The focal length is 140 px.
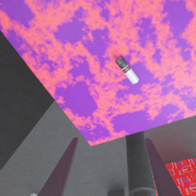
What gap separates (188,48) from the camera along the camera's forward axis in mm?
203

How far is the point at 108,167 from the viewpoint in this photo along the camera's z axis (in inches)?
56.04

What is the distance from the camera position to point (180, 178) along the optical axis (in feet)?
3.660

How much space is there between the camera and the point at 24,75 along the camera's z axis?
741 mm

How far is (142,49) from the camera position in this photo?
0.707 feet

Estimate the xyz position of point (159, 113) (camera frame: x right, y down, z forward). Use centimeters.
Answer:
(13.1, 3.4, 27.2)

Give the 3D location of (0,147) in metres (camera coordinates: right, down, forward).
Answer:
(-0.329, 0.174, 0.522)

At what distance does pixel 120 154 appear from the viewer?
1294mm

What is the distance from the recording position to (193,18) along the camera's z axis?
0.183m

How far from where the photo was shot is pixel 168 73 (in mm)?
227

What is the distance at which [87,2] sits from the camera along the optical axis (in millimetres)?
198

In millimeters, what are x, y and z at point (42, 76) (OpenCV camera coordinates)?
(-98, -38, 268)
